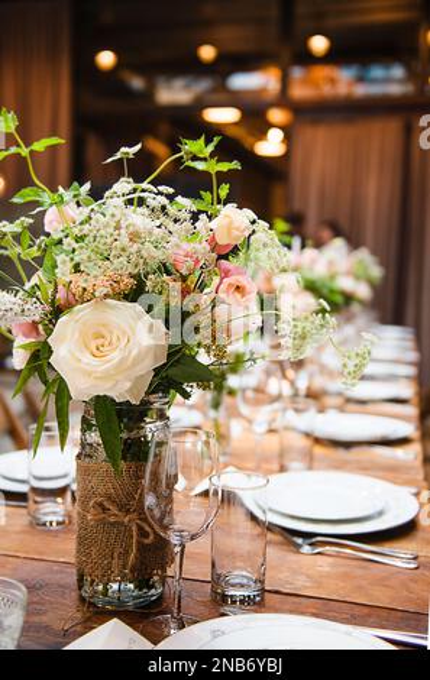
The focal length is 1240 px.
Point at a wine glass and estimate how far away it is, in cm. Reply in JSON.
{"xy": [180, 498], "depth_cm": 107.4}
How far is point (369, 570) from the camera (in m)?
1.219
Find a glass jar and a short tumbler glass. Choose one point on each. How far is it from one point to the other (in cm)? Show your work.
Glass jar: pixel (119, 512), depth ~ 111.2 cm
Short tumbler glass: pixel (239, 538), depth ~ 114.3 cm
Offset across the image ~ 11.2 cm
Depth offset = 114.3 - 111.2 = 3.1 cm
Distance = sqrt(offset across the image**2 + depth offset**2) = sqrt(11.2**2 + 3.1**2) = 11.6 cm
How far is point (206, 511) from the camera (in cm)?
107.4
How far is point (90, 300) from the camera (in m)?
1.066
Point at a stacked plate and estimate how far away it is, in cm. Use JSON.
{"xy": [271, 634], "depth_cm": 102.0}
